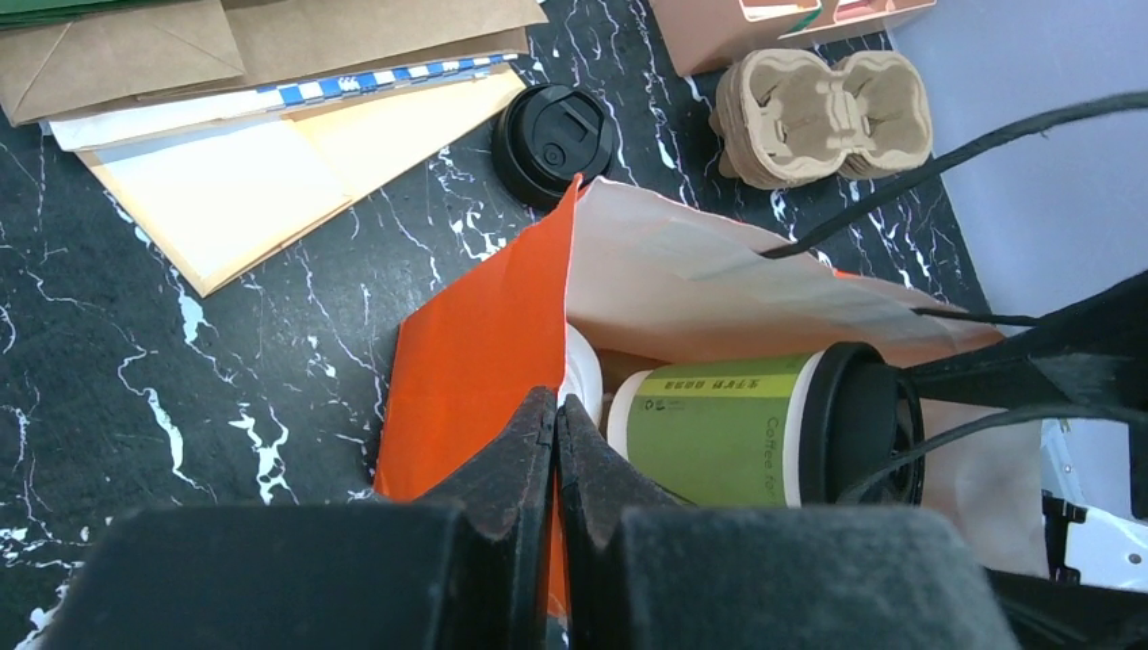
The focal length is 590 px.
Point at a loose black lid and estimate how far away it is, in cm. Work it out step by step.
Location: (551, 142)
Edge pixels: (497, 174), (603, 106)
Span in pixels = √((603 - 497)² + (174 - 106)²) = 126 px
Physical span ≈ 9.2 cm
Distance from the camera = focal length × physical span / span in pixels = 590 × 9.2 / 126 = 43.1 cm
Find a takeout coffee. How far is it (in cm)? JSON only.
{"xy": [731, 434], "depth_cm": 23.3}
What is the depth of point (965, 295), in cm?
64.7
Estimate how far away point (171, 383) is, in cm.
33.6
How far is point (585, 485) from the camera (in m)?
0.084
